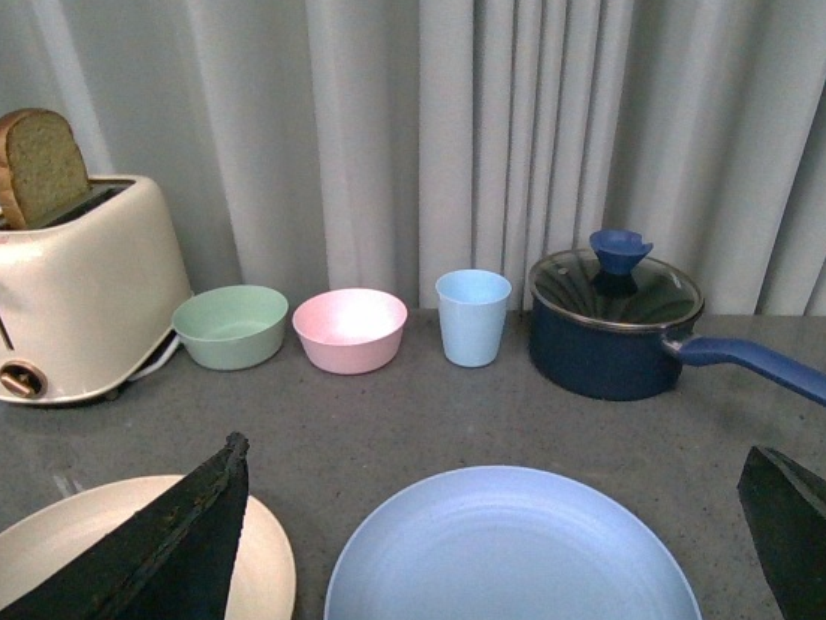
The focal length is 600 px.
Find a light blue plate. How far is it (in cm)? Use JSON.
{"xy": [515, 593], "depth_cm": 38.5}
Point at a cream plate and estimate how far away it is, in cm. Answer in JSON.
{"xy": [268, 583], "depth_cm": 37.4}
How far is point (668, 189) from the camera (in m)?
0.63
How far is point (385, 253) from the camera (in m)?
0.69
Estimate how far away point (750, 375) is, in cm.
60.5
